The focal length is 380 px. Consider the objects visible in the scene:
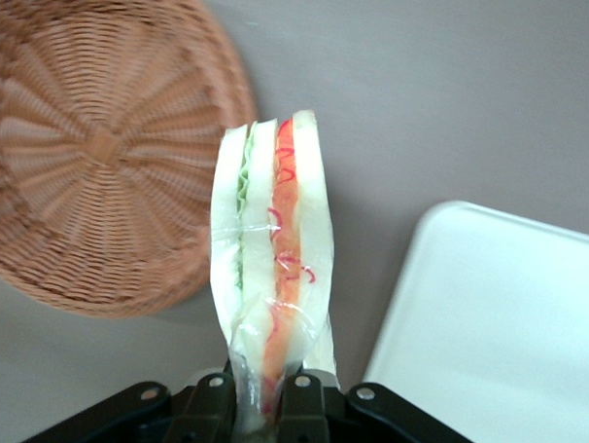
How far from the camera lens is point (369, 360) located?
370 millimetres

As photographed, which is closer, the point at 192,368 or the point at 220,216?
the point at 220,216

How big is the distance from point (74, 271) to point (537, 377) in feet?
1.474

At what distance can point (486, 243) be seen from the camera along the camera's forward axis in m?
0.330

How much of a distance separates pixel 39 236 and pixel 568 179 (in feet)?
1.571

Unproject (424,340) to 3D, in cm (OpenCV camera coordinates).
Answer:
(12.5, 11.4, 35.7)

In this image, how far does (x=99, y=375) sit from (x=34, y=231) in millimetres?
172

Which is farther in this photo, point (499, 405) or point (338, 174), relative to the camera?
point (499, 405)

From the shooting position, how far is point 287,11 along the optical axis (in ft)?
1.020

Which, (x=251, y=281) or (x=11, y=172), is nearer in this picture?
(x=251, y=281)

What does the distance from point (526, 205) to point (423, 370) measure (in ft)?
0.592

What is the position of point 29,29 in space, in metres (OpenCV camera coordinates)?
(-0.222, -0.161, 0.323)

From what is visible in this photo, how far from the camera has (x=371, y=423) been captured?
3.86 inches

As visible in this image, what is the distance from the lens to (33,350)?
1.361 ft

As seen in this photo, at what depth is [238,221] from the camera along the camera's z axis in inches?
5.93

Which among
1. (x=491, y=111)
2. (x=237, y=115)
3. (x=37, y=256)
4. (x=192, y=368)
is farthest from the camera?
(x=192, y=368)

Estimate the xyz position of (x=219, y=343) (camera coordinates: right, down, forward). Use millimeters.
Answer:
(-78, 125, 386)

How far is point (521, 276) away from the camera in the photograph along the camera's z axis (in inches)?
13.07

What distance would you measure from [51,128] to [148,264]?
0.149 m

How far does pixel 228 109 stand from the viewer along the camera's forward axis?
0.307 meters

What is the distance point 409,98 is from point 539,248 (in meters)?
0.173

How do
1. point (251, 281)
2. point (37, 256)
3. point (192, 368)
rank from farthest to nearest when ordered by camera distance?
point (192, 368) → point (37, 256) → point (251, 281)

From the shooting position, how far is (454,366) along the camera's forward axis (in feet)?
1.176
